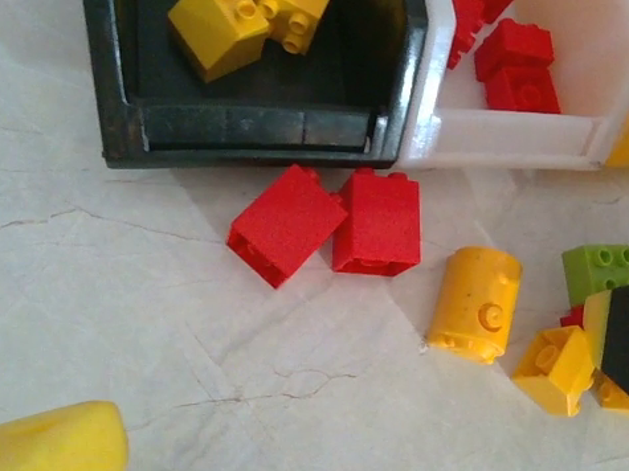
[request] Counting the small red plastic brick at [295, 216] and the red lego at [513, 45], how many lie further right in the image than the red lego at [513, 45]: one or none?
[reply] none
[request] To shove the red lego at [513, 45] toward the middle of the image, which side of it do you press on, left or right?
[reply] right
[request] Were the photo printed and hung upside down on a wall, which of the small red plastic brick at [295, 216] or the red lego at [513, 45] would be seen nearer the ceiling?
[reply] the small red plastic brick
